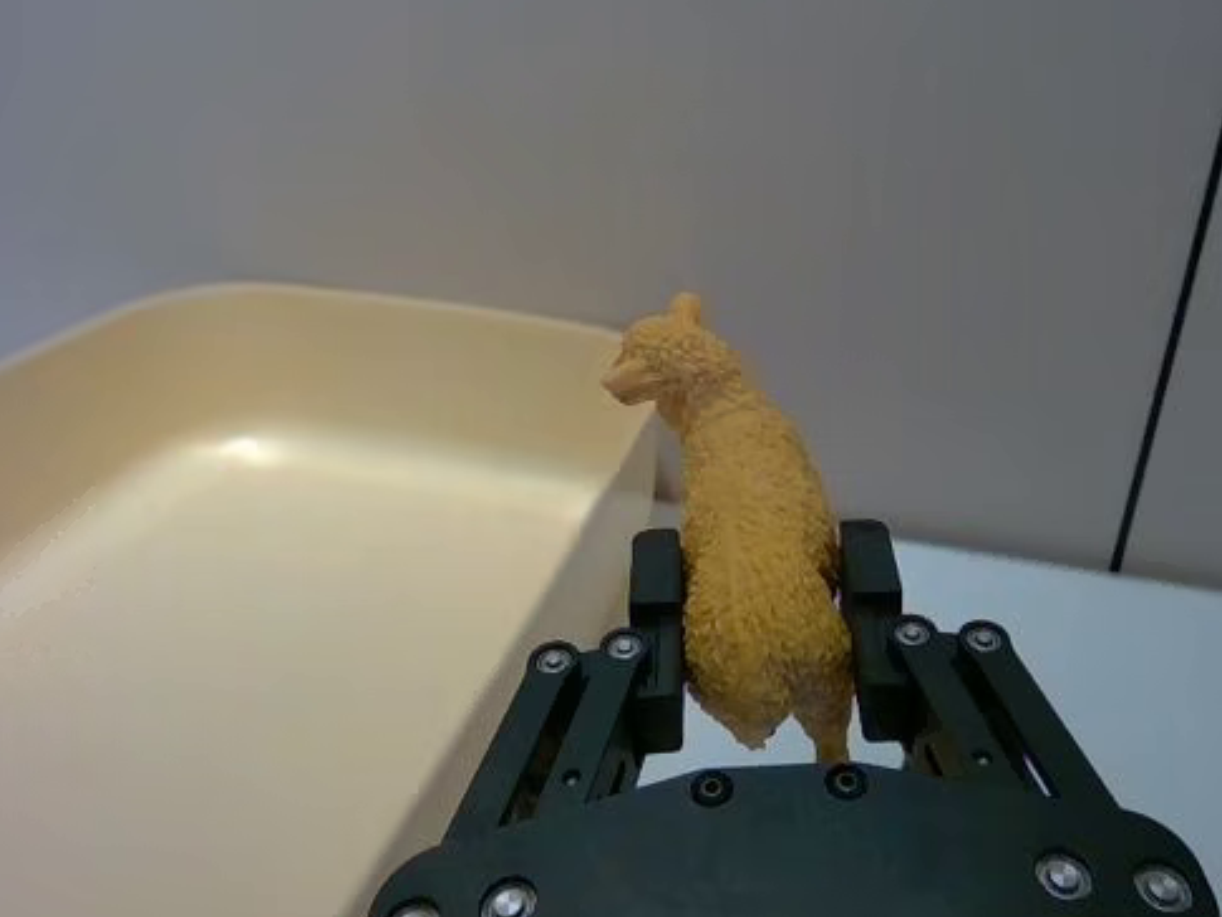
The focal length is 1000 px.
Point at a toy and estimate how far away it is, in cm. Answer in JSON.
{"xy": [757, 530], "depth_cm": 16.4}
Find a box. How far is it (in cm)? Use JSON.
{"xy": [114, 502], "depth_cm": 41.5}
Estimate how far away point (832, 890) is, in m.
0.101
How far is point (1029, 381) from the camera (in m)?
0.401
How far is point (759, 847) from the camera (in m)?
0.106
